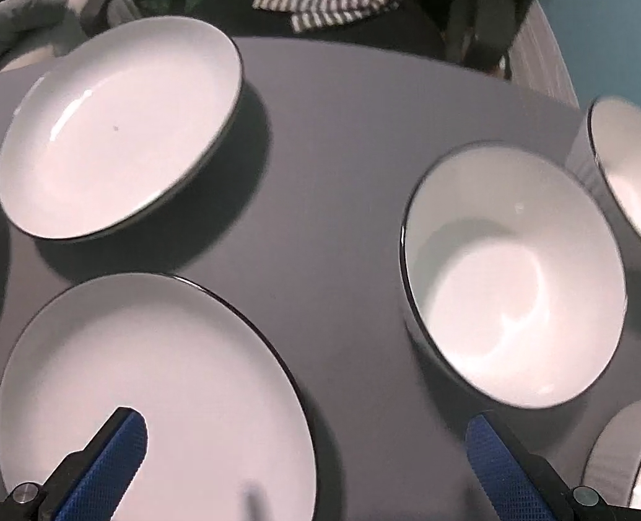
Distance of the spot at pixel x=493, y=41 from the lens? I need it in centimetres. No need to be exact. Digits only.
33
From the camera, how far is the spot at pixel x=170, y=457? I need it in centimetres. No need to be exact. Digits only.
15
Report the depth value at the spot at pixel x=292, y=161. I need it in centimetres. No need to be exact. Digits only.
21
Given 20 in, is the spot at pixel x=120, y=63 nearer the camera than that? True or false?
True
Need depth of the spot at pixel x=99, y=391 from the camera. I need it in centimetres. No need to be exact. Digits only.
16
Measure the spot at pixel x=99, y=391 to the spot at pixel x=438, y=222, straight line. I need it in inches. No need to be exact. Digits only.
7
